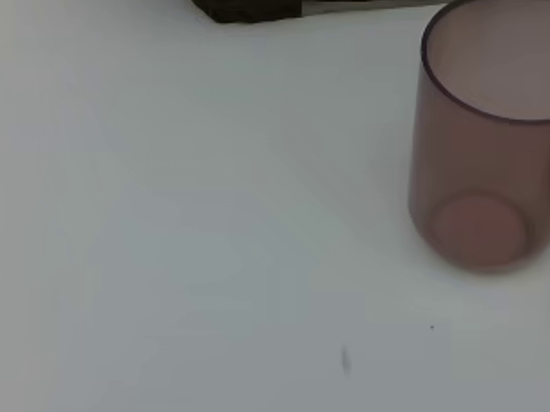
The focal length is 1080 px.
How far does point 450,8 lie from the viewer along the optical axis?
1.290 ft

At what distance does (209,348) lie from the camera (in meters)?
0.42

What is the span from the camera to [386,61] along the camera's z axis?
20.62 inches

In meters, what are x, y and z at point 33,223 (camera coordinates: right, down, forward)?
(-0.104, 0.008, 0.464)

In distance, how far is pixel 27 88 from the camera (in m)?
0.51

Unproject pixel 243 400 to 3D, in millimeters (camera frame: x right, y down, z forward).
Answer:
(-12, 74, 411)

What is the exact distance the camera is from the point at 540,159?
0.38 m

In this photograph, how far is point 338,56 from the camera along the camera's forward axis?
52.5 cm

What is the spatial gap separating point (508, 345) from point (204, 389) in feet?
0.39

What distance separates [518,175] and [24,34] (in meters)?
0.27

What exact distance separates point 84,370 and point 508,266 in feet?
0.57

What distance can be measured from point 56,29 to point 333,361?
0.756 ft

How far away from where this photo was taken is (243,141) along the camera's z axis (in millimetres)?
493

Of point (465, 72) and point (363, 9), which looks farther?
point (363, 9)

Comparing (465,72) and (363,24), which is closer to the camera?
(465,72)

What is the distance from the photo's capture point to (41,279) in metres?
0.45

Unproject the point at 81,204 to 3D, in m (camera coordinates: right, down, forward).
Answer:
(-0.084, -0.001, 0.470)

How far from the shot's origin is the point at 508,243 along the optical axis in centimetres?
42.4

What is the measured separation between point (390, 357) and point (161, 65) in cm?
19.1

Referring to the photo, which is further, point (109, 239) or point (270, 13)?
point (270, 13)

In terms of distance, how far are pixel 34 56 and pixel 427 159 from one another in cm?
21.5
